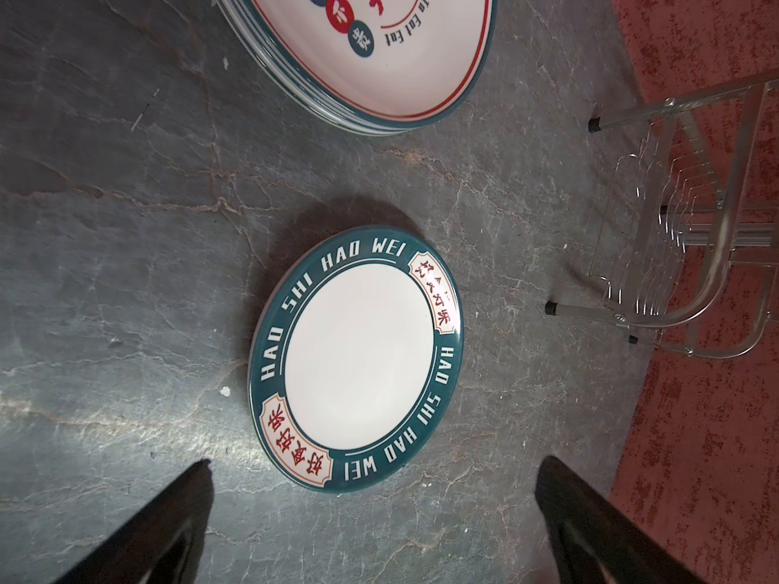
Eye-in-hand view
Input: Tell me the sideways distance I'd have to cover to line up with the plate at [357, 341].
Output: 14 mm to the left
Input: What's the remaining forward stroke to the plate at [357, 341]?
Output: 147 mm
